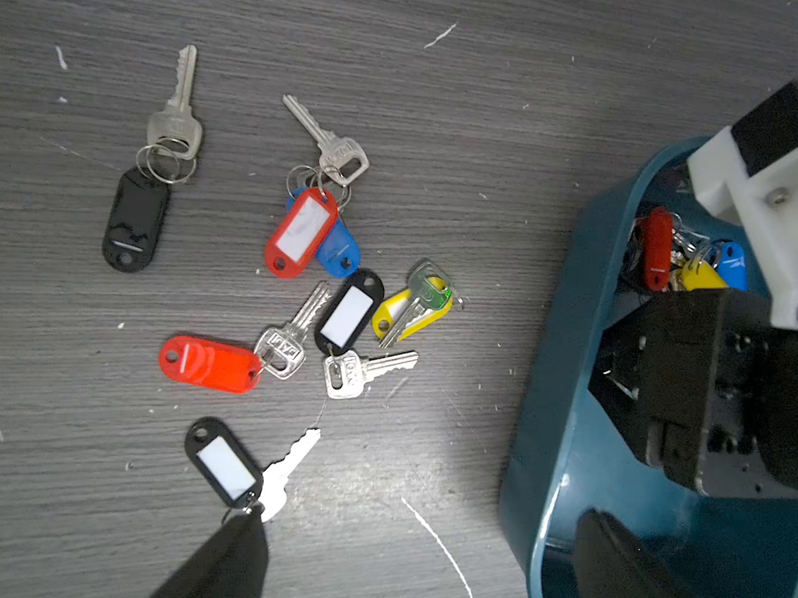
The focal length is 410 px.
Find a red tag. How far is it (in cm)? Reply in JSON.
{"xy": [290, 249], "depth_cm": 21.0}
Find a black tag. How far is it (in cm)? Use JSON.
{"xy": [355, 302], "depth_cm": 22.3}
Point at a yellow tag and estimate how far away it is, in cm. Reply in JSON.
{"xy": [392, 308], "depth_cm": 22.8}
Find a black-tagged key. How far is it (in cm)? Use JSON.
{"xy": [140, 198], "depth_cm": 19.8}
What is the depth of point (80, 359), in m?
0.198
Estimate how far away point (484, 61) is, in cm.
23.7
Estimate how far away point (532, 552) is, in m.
0.170
